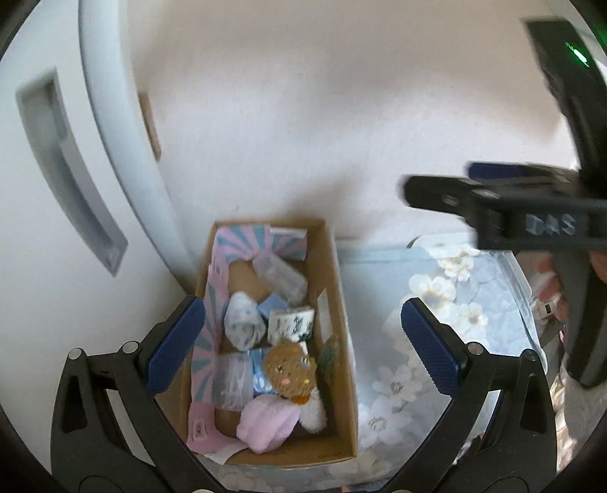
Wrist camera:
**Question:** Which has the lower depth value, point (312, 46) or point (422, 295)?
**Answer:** Point (312, 46).

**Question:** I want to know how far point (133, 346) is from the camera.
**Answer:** Around 0.062 m.

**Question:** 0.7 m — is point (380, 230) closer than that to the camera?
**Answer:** Yes.

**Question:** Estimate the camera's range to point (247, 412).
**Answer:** Around 0.184 m.

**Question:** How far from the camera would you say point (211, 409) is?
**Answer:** Around 0.202 m.

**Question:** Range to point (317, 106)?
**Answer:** Around 0.229 m.

